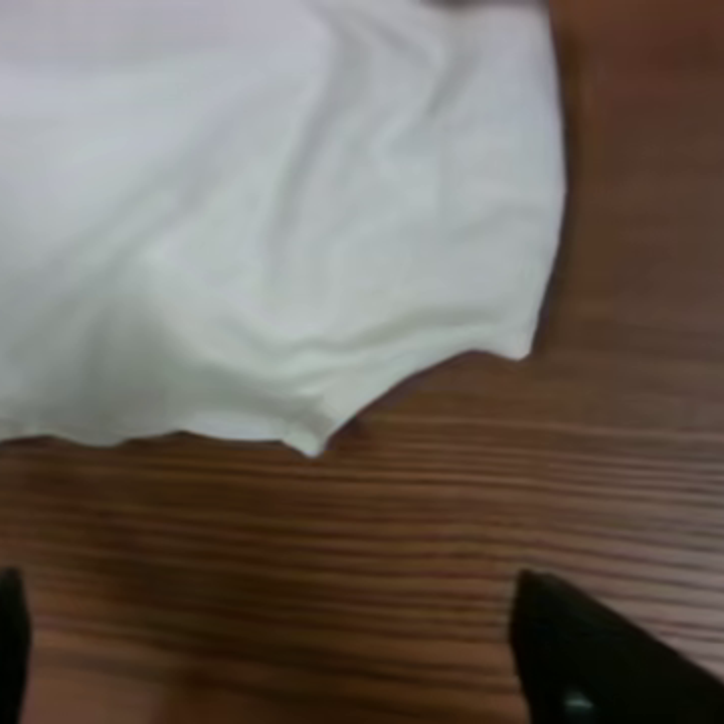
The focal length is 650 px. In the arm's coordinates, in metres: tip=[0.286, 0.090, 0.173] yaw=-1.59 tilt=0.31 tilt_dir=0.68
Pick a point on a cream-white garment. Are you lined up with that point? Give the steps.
Cream-white garment: at (155, 218)
Where the gripper would land: (376, 362)
Gap right in the picture ~ -0.096 m
Gap up in the picture ~ 0.058 m
Picture right, in the arm's axes = (cos(yaw), sin(yaw)) = (cos(-1.59), sin(-1.59)) = (-0.019, -1.000)
Picture up, in the arm's axes = (-sin(yaw), cos(yaw)) = (1.000, -0.019)
Move = gap right * picture right + gap up * picture up = -0.096 * (-0.019, -1.000) + 0.058 * (1.000, -0.019) = (0.060, 0.095) m
Target = tip + move = (0.286, 0.090) + (0.060, 0.095) = (0.346, 0.185) m
Distance to move = sqrt(0.060**2 + 0.095**2) = 0.112 m
Lined up (within 0.02 m)? 0.112 >= 0.02, so no
